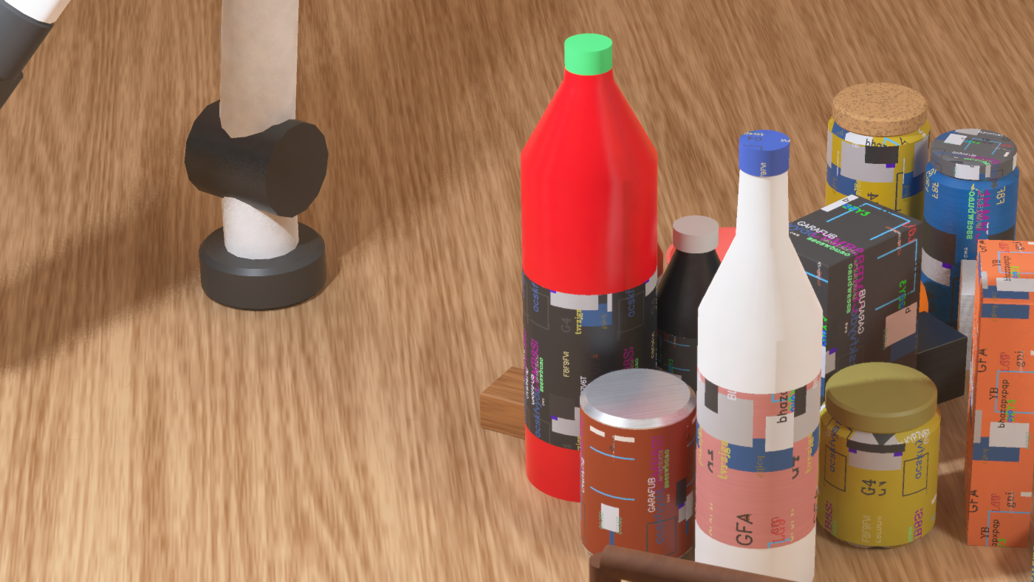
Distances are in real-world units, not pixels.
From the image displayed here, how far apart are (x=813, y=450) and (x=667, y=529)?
0.115 meters

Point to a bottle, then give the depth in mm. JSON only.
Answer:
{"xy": [759, 385], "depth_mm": 1854}

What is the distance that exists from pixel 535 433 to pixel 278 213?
0.325 m

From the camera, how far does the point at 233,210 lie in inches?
89.48

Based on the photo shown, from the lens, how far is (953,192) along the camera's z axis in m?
2.194

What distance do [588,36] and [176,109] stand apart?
0.756m

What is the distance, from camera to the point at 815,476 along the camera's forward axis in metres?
1.911

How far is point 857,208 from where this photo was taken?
6.698ft

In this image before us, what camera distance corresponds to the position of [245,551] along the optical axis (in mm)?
1989

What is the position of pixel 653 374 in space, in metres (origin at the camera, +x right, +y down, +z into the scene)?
(0.087, 0.053, 1.963)

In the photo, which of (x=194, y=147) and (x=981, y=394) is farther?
(x=194, y=147)

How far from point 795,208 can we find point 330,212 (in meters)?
0.367

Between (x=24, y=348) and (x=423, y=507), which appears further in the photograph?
(x=24, y=348)

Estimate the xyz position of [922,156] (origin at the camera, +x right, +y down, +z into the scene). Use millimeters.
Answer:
(295, -98, 2237)

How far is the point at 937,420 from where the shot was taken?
1.959m

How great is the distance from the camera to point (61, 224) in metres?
2.422

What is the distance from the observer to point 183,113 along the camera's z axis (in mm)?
2611

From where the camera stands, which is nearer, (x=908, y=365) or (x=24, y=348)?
(x=908, y=365)
